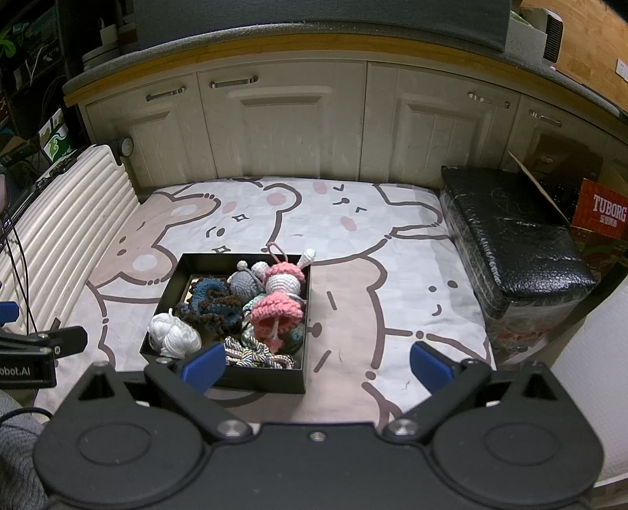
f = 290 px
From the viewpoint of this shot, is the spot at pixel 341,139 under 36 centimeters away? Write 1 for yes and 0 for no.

0

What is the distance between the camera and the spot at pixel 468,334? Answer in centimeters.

39.1 centimeters.

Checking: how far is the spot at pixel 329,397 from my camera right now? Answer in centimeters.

32.5 centimeters.

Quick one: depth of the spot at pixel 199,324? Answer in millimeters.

330 millimeters.

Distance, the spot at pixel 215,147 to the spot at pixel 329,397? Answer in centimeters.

58.3 centimeters.

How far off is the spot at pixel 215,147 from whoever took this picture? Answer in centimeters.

60.8 centimeters.

